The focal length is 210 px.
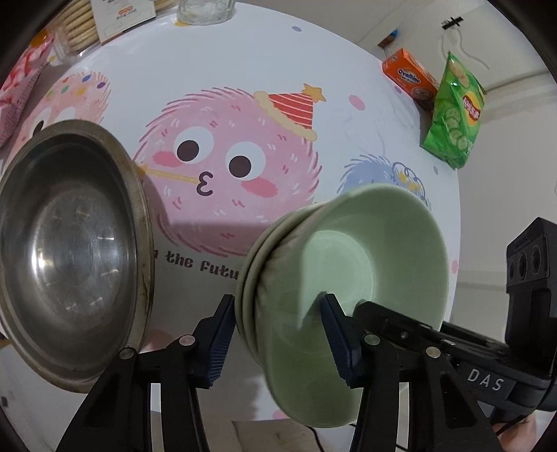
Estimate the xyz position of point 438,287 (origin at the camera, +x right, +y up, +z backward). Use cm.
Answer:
(9.3, -2.6, -9.8)

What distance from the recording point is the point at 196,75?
14.7 cm

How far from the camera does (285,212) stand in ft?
0.568

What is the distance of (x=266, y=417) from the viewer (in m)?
0.163

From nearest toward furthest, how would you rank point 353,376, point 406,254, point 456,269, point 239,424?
point 353,376
point 406,254
point 239,424
point 456,269

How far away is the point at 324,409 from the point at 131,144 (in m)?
0.228

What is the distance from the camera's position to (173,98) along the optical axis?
14.1cm

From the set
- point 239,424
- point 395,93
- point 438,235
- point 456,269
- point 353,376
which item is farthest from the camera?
point 456,269

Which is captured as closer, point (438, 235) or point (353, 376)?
point (353, 376)

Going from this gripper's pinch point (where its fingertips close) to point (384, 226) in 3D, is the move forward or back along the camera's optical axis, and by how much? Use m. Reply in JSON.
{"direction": "back", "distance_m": 0.020}

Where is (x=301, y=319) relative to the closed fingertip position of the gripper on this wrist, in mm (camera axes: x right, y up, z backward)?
(13, -11, 6)

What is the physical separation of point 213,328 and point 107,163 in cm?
11.1

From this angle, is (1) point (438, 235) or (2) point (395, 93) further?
(2) point (395, 93)

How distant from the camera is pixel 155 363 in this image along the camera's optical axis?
6.4 cm

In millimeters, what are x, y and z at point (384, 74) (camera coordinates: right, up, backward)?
(172, 278, -237)

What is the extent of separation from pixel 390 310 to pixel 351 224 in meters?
0.057

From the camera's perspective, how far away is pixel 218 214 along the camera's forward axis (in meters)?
0.156

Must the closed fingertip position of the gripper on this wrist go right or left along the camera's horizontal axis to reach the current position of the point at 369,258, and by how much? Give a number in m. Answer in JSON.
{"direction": "right", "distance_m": 0.060}

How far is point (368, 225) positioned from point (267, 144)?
0.362 ft

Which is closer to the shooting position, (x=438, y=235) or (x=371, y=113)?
(x=438, y=235)

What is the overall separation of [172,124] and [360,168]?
185 mm

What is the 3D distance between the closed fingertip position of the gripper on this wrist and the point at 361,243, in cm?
6.3

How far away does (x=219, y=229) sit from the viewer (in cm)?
15.6

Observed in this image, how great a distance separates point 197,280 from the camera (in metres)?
0.149

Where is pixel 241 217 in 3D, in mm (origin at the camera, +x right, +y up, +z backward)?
(-29, 21, -161)

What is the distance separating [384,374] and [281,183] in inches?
6.05

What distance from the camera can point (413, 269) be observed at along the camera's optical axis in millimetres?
112
